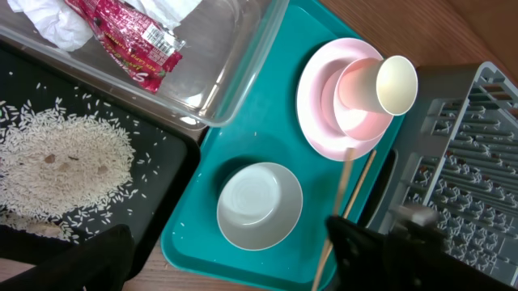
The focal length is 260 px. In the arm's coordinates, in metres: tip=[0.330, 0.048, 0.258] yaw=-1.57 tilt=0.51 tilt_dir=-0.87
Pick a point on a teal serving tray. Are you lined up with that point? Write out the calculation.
Teal serving tray: at (242, 153)
Spot straight below the gripper: (178, 146)
Gap right in the picture: about 0.087 m
Gap up in the picture: about -0.015 m
Picture right, in the arm's axes = (cos(yaw), sin(yaw)) = (cos(-1.57), sin(-1.57)) = (0.001, -1.000)
Picture up, in the arm's axes = (-sin(yaw), cos(yaw)) = (1.000, 0.001)
Move = gap right * picture right + gap up * picture up = 0.087 * (0.001, -1.000) + (-0.015) * (1.000, 0.001) = (-0.015, -0.087) m
New position = tip + move = (0.330, 0.048) + (-0.015, -0.087) = (0.315, -0.039) m
Length of the move = sqrt((-0.015)^2 + (-0.087)^2) = 0.088 m
Lined up (within 0.02 m)? 0.088 >= 0.02, so no
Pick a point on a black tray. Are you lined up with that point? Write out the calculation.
Black tray: at (175, 158)
Spot straight below the gripper: (178, 146)
Gap right in the picture: about -0.004 m
Gap up in the picture: about -0.015 m
Picture right, in the arm's axes = (cos(yaw), sin(yaw)) = (cos(-1.57), sin(-1.57)) = (0.001, -1.000)
Picture up, in the arm's axes = (-sin(yaw), cos(yaw)) = (1.000, 0.001)
Move = gap right * picture right + gap up * picture up = -0.004 * (0.001, -1.000) + (-0.015) * (1.000, 0.001) = (-0.015, 0.004) m
New position = tip + move = (0.330, 0.048) + (-0.015, 0.004) = (0.315, 0.052) m
Length of the move = sqrt((-0.015)^2 + 0.004^2) = 0.016 m
Lined up (within 0.02 m)? 0.016 < 0.02, so yes
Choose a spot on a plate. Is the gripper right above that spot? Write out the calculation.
Plate: at (312, 121)
Spot straight below the gripper: (178, 146)
Gap right in the picture: about 0.191 m
Gap up in the picture: about 0.031 m
Picture right, in the arm's axes = (cos(yaw), sin(yaw)) = (cos(-1.57), sin(-1.57)) = (0.001, -1.000)
Picture up, in the arm's axes = (-sin(yaw), cos(yaw)) = (1.000, 0.001)
Move = gap right * picture right + gap up * picture up = 0.191 * (0.001, -1.000) + 0.031 * (1.000, 0.001) = (0.031, -0.191) m
New position = tip + move = (0.330, 0.048) + (0.031, -0.191) = (0.361, -0.143) m
Length of the move = sqrt(0.031^2 + (-0.191)^2) = 0.193 m
Lined up (within 0.02 m)? 0.193 >= 0.02, so no
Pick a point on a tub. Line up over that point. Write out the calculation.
Tub: at (242, 48)
Spot straight below the gripper: (178, 146)
Gap right in the picture: about 0.083 m
Gap up in the picture: about 0.126 m
Picture right, in the arm's axes = (cos(yaw), sin(yaw)) = (cos(-1.57), sin(-1.57)) = (0.001, -1.000)
Picture up, in the arm's axes = (-sin(yaw), cos(yaw)) = (1.000, 0.001)
Move = gap right * picture right + gap up * picture up = 0.083 * (0.001, -1.000) + 0.126 * (1.000, 0.001) = (0.126, -0.083) m
New position = tip + move = (0.330, 0.048) + (0.126, -0.083) = (0.456, -0.035) m
Length of the move = sqrt(0.126^2 + (-0.083)^2) = 0.151 m
Lined up before moving (within 0.02 m)? 0.151 >= 0.02, so no
